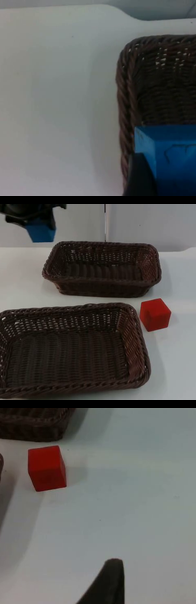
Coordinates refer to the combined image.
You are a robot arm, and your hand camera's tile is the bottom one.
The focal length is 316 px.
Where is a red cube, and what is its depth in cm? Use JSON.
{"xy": [48, 467], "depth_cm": 46.8}
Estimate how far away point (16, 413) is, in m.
0.619
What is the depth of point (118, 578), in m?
0.098
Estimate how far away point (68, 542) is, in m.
0.442
